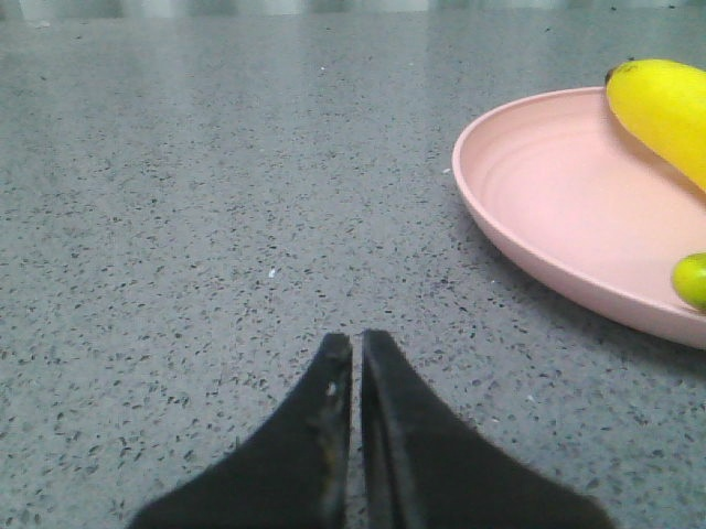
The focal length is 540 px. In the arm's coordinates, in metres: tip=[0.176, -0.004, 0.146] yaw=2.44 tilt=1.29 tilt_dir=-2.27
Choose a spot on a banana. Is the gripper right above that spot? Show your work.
Banana: pixel (655, 94)
Going straight down, the gripper lands at: (346, 495)
Gap right in the picture ~ 0.140 m
Gap up in the picture ~ 0.172 m
Picture right, in the arm's axes = (cos(yaw), sin(yaw)) = (cos(2.44), sin(2.44)) = (-0.764, 0.645)
Picture up, in the arm's axes = (-sin(yaw), cos(yaw)) = (-0.645, -0.764)
Move = gap right * picture right + gap up * picture up = 0.140 * (-0.764, 0.645) + 0.172 * (-0.645, -0.764) = (-0.218, -0.041) m
Goal = tip + move = (0.176, -0.004) + (-0.218, -0.041) = (-0.042, -0.045) m
Length of the move = sqrt((-0.218)**2 + (-0.041)**2) = 0.222 m
Lined up (within 0.02 m)? 0.222 >= 0.02, so no
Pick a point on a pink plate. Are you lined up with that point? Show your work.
Pink plate: pixel (589, 212)
Going straight down, the gripper lands at: (346, 495)
Gap right in the picture ~ 0.108 m
Gap up in the picture ~ 0.133 m
Picture right, in the arm's axes = (cos(yaw), sin(yaw)) = (cos(2.44), sin(2.44)) = (-0.764, 0.645)
Picture up, in the arm's axes = (-sin(yaw), cos(yaw)) = (-0.645, -0.764)
Move = gap right * picture right + gap up * picture up = 0.108 * (-0.764, 0.645) + 0.133 * (-0.645, -0.764) = (-0.168, -0.032) m
Goal = tip + move = (0.176, -0.004) + (-0.168, -0.032) = (0.008, -0.036) m
Length of the move = sqrt((-0.168)**2 + (-0.032)**2) = 0.171 m
Lined up (within 0.02 m)? 0.171 >= 0.02, so no
